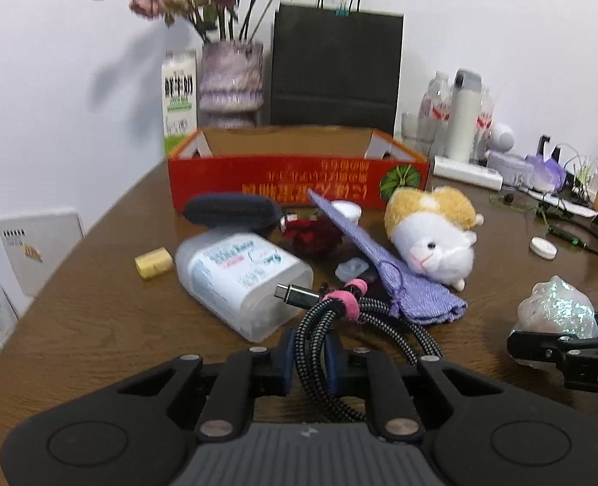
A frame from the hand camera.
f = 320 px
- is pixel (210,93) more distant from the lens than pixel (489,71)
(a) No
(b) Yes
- (a) No
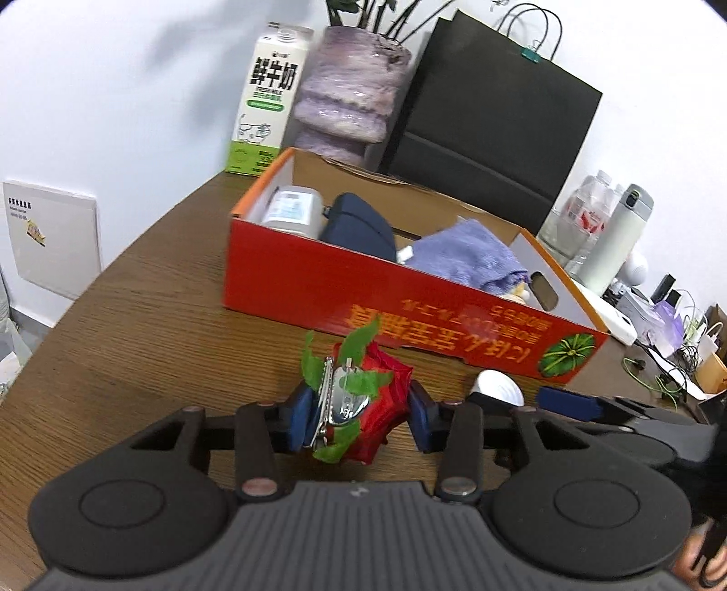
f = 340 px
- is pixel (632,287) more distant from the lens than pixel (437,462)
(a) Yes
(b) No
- (a) Yes
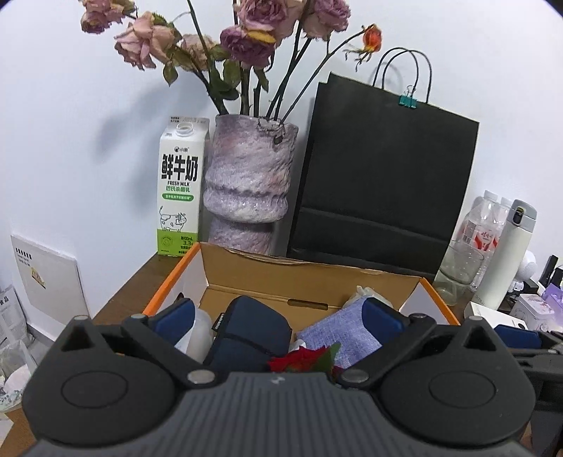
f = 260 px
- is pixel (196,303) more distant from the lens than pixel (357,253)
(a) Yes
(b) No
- (b) No
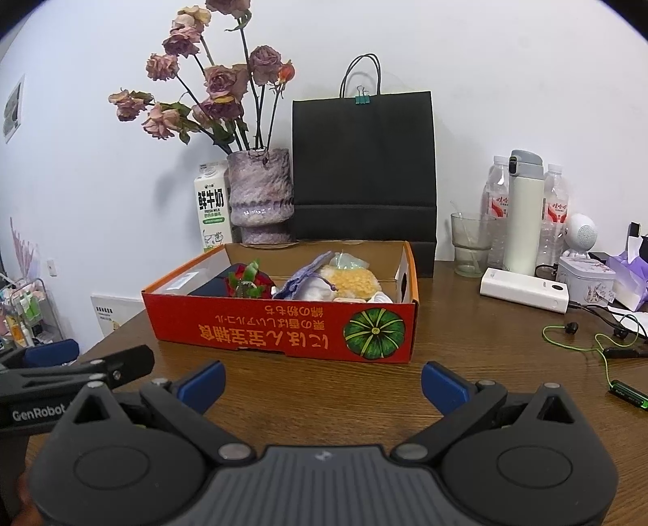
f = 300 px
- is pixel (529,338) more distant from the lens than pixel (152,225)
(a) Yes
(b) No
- (b) No
